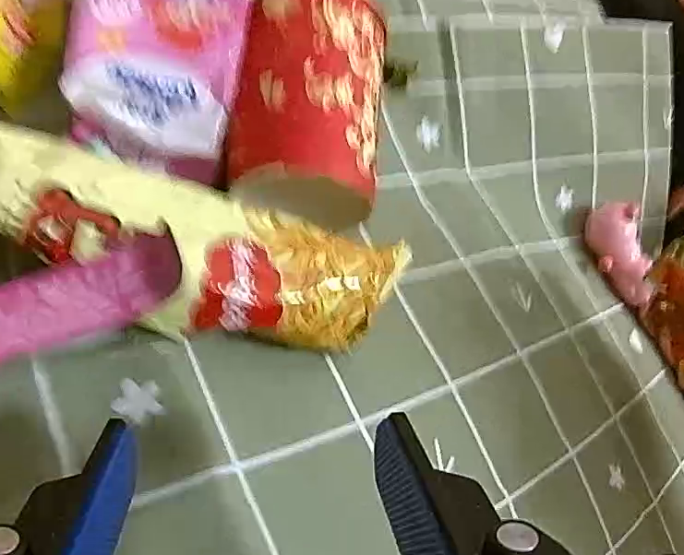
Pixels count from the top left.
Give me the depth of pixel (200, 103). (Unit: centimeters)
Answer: 18
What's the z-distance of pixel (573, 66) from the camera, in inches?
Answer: 12
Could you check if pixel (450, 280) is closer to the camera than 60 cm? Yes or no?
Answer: yes
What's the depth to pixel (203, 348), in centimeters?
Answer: 17
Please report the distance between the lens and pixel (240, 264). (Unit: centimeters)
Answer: 16
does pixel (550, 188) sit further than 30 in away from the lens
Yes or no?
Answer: no
